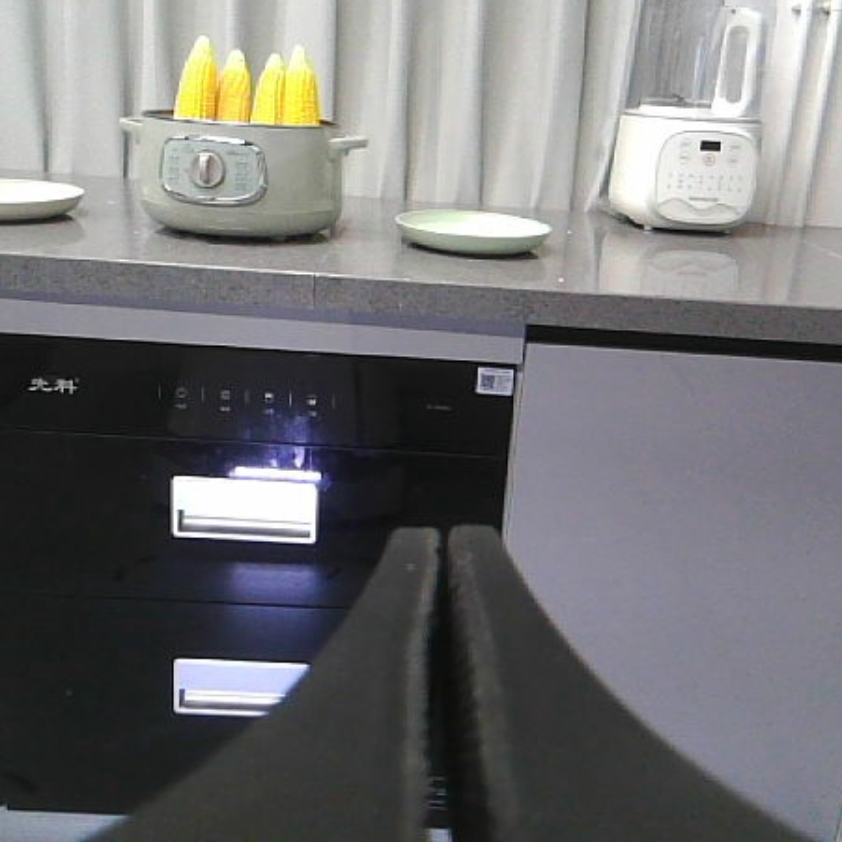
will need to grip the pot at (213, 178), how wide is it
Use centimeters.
About 12.5 centimeters.
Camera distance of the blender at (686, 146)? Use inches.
About 52.6 inches.
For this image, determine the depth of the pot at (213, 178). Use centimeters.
About 102.7 centimeters.
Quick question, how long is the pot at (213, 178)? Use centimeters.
About 23.6 centimeters.
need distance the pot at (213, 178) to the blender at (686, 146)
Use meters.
About 0.685 meters.
